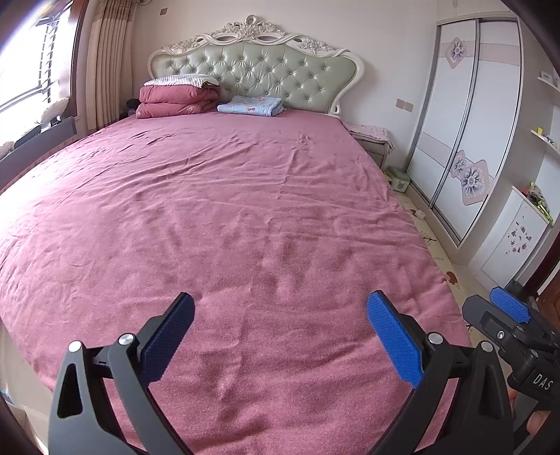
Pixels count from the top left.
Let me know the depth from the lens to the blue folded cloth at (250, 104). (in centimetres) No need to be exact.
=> ~149 centimetres
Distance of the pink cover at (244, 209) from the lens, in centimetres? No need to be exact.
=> ~42 centimetres
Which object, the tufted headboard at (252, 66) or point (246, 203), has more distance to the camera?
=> The tufted headboard at (252, 66)
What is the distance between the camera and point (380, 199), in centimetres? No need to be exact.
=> ~56 centimetres
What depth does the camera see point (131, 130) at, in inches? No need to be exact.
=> ~39 inches
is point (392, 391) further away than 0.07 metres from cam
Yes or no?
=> Yes
